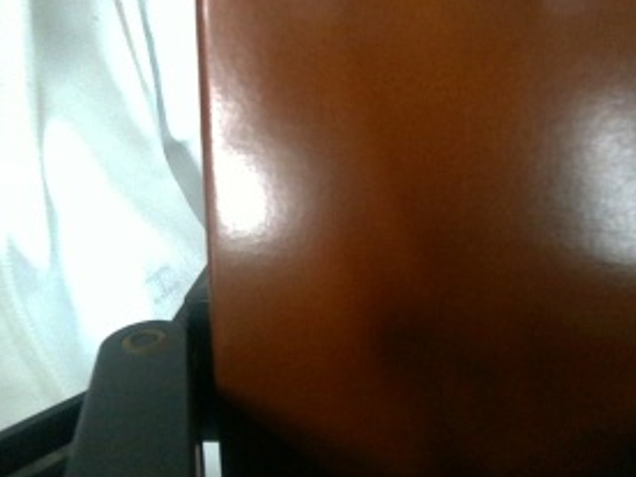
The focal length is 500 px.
Prompt: How far do you reckon the brown box @ column 452, row 185 is from the spot @ column 14, row 185 in mm?
Response: Close to 114 millimetres.

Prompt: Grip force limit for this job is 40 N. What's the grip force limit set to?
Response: 40 N

Prompt: Does the spot @ column 14, row 185 sit beyond the 60 millimetres mark from the camera?
Response: yes

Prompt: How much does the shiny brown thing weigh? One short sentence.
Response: I can't tell its weight from a photo.

Prompt: Is the surface at column 591, row 293 or the surface at column 47, row 167 the nearer one?
Response: Closer: the surface at column 591, row 293

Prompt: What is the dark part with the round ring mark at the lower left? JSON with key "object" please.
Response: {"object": "part of the gripper"}

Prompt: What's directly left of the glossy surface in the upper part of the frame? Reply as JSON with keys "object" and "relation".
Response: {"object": "wrinkled white material", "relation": "left of the glossy surface"}

